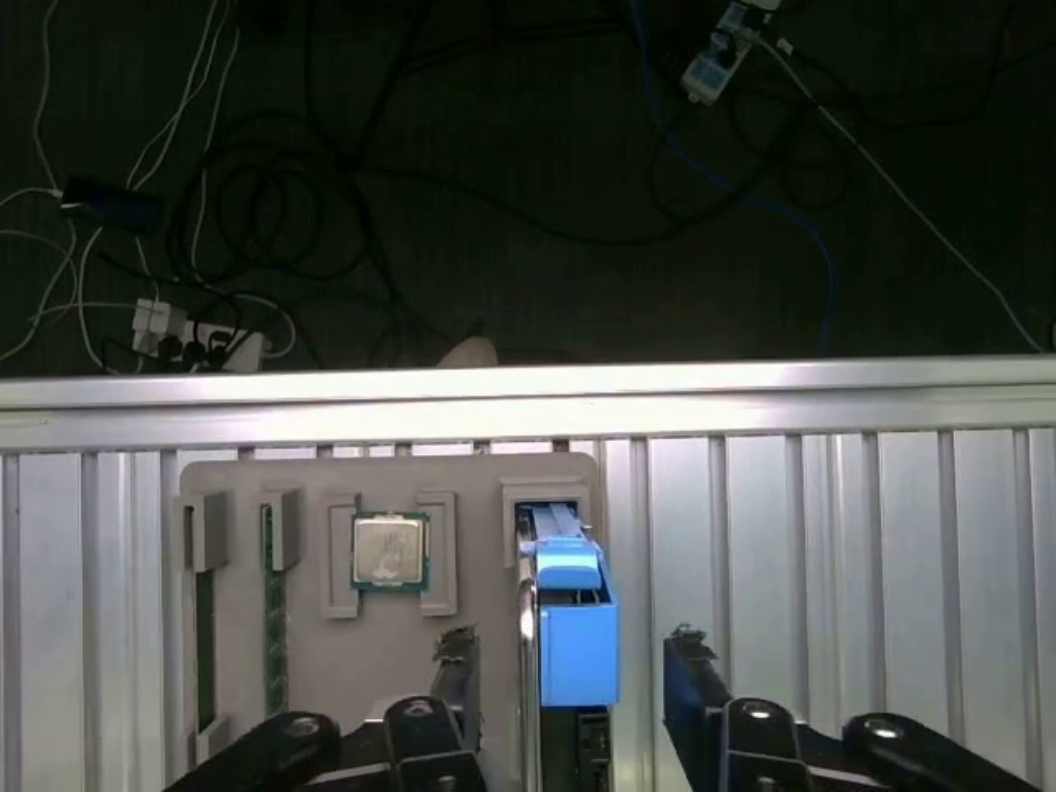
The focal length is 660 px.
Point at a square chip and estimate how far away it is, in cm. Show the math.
Location: (390, 550)
Endpoints: (352, 551), (428, 551)
Size in pixels = 428 - 352 = 76 px
Actual size ≈ 3.6 cm
Depth = focal length * actual size / size in pixels = 660 * 3.6 / 76 = 31.3 cm
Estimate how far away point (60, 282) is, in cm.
115.2
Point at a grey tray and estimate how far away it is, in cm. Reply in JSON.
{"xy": [471, 512], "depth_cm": 31.9}
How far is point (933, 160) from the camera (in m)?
1.170
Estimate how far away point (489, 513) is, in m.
0.319
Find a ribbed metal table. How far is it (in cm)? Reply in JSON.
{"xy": [858, 545], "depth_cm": 33.0}
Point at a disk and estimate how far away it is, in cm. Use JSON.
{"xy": [570, 578], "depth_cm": 17.2}
